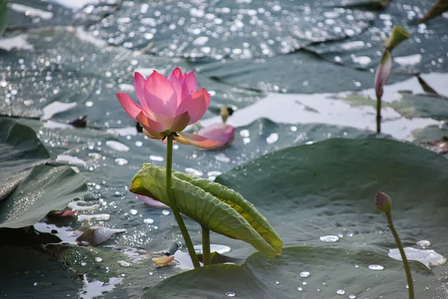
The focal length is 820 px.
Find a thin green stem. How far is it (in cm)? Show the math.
Location: (175, 206)
Edges: (167, 136), (194, 266)
Apparent size = sqrt((194 - 167)^2 + (266 - 136)^2) = 133 px
Real size ≈ 23.6 cm
Depth = focal length * real size / apparent size = 820 * 23.6 / 133 = 145.5 cm
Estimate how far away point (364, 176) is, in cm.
180.3
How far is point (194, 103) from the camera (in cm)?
139.5
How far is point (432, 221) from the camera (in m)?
1.668
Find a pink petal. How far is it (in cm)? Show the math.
Location: (160, 98)
Edges: (154, 71), (168, 126)
Apparent size = sqrt((168 - 154)^2 + (126 - 71)^2) = 57 px
Real size ≈ 9.7 cm
Depth = focal length * real size / apparent size = 820 * 9.7 / 57 = 139.5 cm
